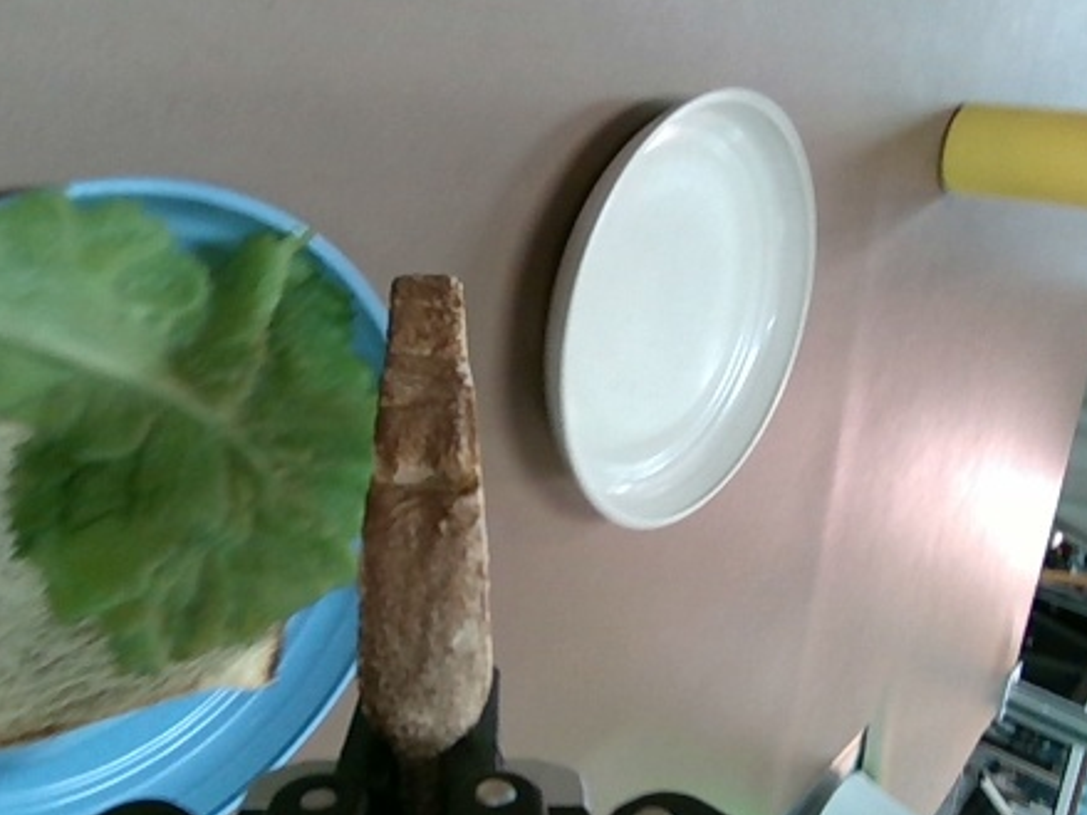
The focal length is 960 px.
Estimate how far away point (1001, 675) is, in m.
1.306
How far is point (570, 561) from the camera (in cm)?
45.7
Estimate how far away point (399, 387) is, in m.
0.146
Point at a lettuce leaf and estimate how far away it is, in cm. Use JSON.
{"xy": [196, 400], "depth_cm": 24.4}
